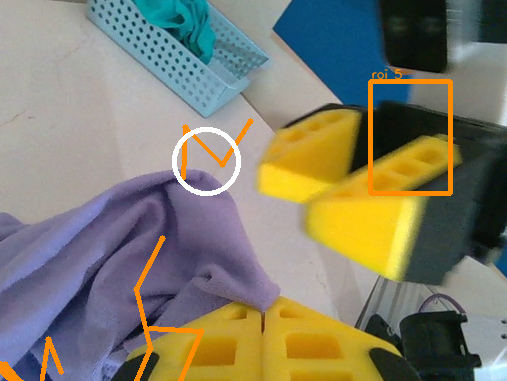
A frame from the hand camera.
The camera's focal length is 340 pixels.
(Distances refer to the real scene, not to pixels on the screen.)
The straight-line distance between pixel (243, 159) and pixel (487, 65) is 0.46m.
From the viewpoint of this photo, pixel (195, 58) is 0.53m away.
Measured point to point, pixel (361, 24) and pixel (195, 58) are 0.30m apart.
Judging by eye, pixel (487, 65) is 0.14m from the camera.
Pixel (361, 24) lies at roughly 0.59m from the camera.
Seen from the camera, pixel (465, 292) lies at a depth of 0.67m.
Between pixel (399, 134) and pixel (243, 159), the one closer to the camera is pixel (399, 134).
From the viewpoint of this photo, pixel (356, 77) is 0.63m away.
